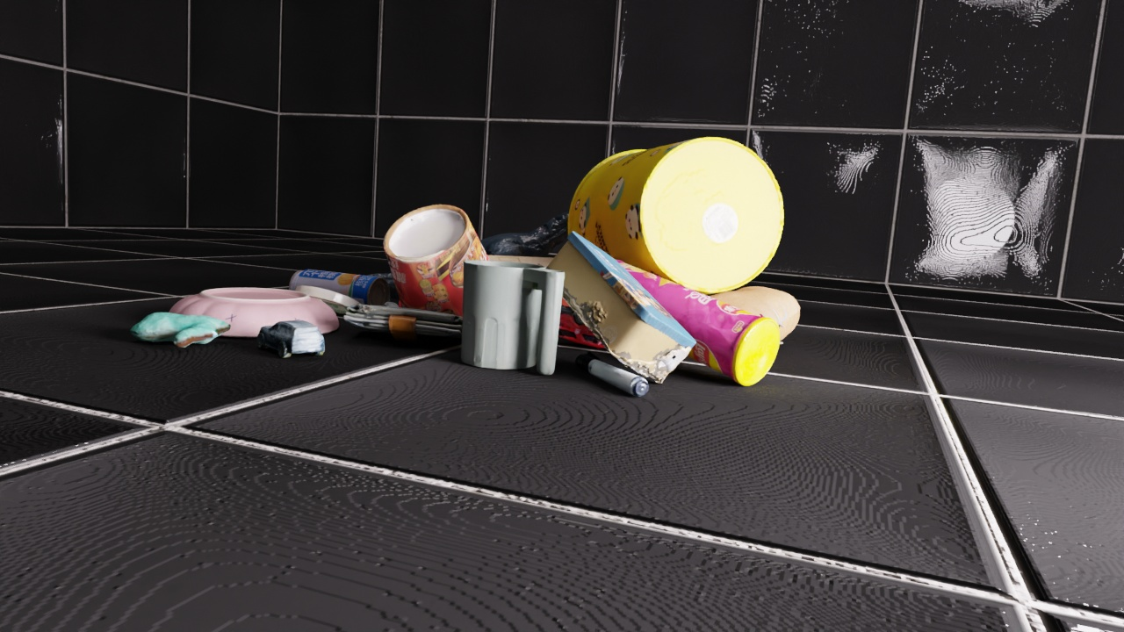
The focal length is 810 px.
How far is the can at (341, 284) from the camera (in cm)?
112.6
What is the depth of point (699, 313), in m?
0.824
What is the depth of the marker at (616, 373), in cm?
76.8
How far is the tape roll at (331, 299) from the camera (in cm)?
105.6
